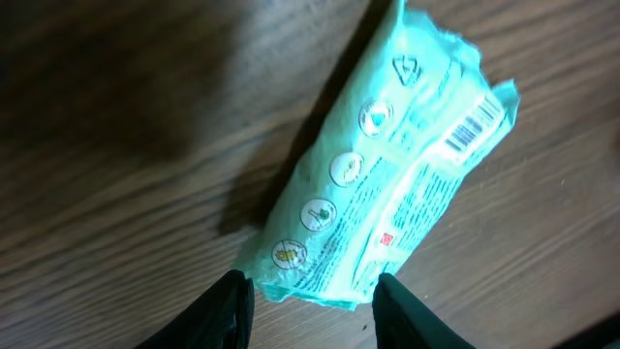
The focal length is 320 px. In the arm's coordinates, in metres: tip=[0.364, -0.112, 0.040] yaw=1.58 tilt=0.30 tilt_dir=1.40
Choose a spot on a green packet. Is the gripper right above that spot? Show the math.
Green packet: pixel (418, 120)
Going straight down, the gripper lands at: (287, 230)
Error right in the picture ≈ 0.050 m
Error up in the picture ≈ 0.038 m
Picture right, in the arm's axes = (cos(yaw), sin(yaw)) = (cos(1.58), sin(1.58)) = (-0.009, 1.000)
Picture up, in the arm's axes = (-sin(yaw), cos(yaw)) = (-1.000, -0.009)
Move = error right * picture right + error up * picture up = 0.050 * (-0.009, 1.000) + 0.038 * (-1.000, -0.009) = (-0.038, 0.050) m
Target = tip + move = (0.364, -0.112) + (-0.038, 0.050) = (0.326, -0.062) m
Distance to move = sqrt((-0.038)^2 + 0.050^2) = 0.063 m
Lined up (within 0.02 m)? 0.063 >= 0.02, so no
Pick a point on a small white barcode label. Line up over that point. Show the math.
Small white barcode label: pixel (480, 120)
Going straight down, the gripper lands at: (287, 230)
Error right in the picture ≈ 0.079 m
Error up in the picture ≈ 0.035 m
Picture right, in the arm's axes = (cos(yaw), sin(yaw)) = (cos(1.58), sin(1.58)) = (-0.009, 1.000)
Picture up, in the arm's axes = (-sin(yaw), cos(yaw)) = (-1.000, -0.009)
Move = error right * picture right + error up * picture up = 0.079 * (-0.009, 1.000) + 0.035 * (-1.000, -0.009) = (-0.036, 0.079) m
Target = tip + move = (0.364, -0.112) + (-0.036, 0.079) = (0.328, -0.033) m
Distance to move = sqrt((-0.036)^2 + 0.079^2) = 0.087 m
Lined up before the move (within 0.02 m)? 0.087 >= 0.02, so no
